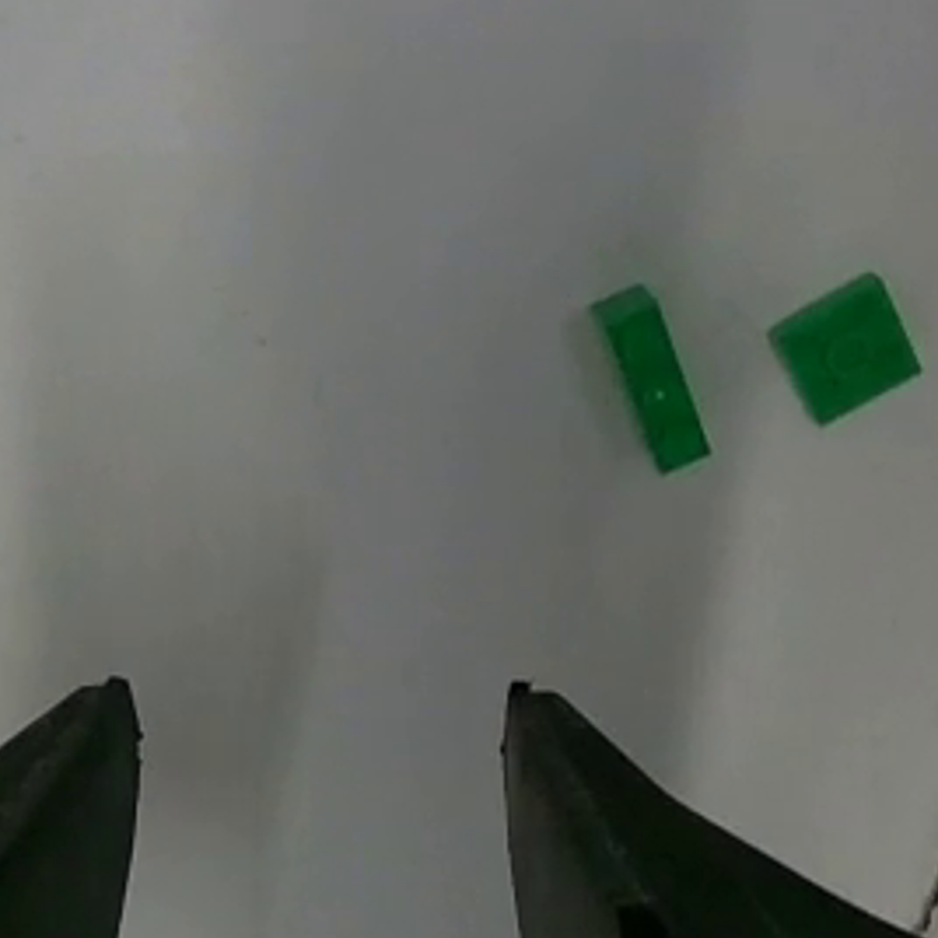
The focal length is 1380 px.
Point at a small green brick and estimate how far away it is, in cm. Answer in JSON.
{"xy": [841, 351], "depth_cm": 19.0}
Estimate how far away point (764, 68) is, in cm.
17.4
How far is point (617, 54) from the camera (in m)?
0.173
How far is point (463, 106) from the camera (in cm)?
17.5
